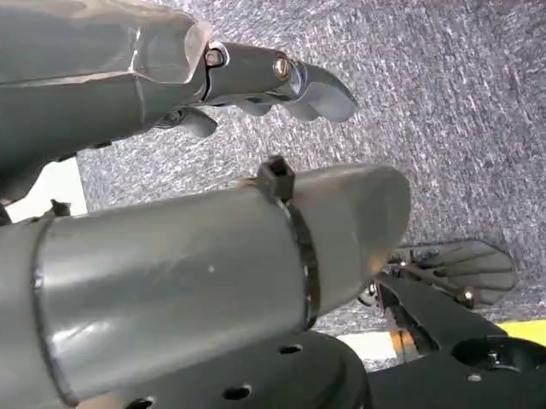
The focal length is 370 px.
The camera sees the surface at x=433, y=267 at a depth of 54.5 centimeters.
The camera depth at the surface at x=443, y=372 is 19.2 centimeters.
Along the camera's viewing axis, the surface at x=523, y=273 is 50.4 centimeters out.
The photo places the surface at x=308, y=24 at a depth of 63.7 centimeters.
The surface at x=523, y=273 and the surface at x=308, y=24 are 51.2 centimeters apart.
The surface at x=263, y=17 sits 68.2 centimeters from the camera.
